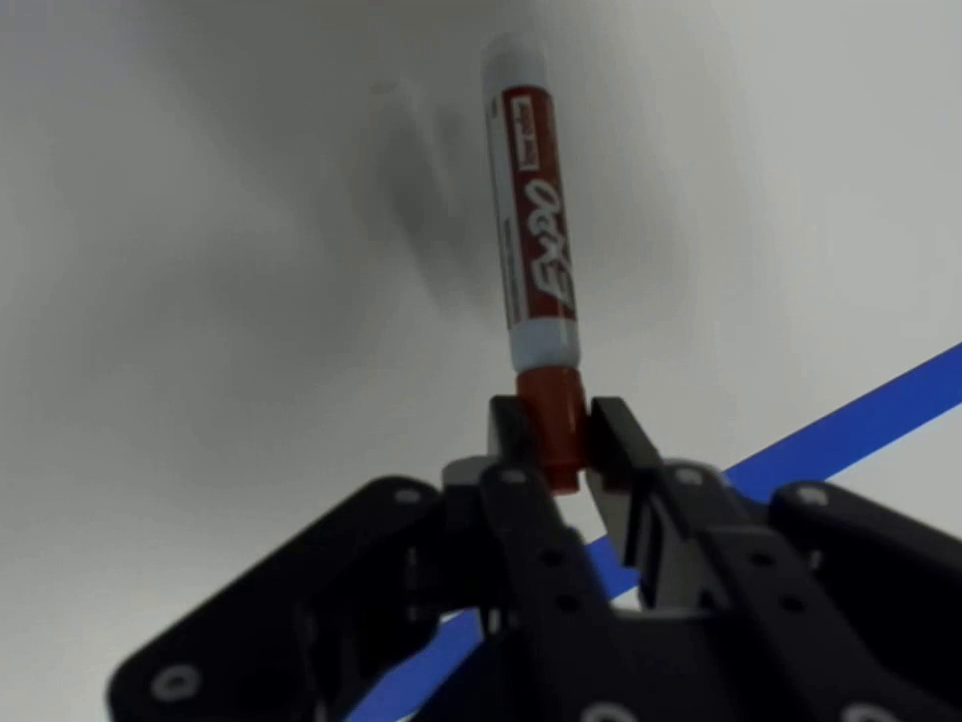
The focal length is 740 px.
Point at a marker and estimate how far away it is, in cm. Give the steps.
Location: (529, 212)
Endpoints: (501, 267), (570, 260)
Size in pixels = √((570 - 501)² + (267 - 260)²) = 69 px
Actual size ≈ 1.6 cm
Distance = focal length × actual size / size in pixels = 740 × 1.6 / 69 = 17.2 cm
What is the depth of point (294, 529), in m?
0.218
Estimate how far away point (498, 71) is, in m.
0.186
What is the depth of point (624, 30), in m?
0.222
